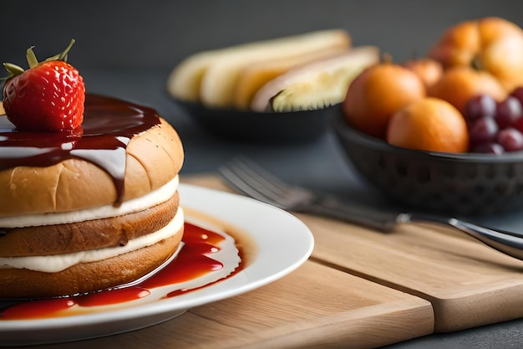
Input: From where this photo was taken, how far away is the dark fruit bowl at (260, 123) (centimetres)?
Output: It's about 102.5 cm away.
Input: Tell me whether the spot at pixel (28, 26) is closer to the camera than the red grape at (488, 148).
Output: No
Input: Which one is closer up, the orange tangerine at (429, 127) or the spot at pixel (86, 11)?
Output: Looks like the orange tangerine at (429, 127).
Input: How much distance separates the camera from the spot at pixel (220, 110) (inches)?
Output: Depth: 40.3 in.
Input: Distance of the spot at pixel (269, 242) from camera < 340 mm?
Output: No
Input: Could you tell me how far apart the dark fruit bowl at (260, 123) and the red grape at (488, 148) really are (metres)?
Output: Estimated: 0.255 m.
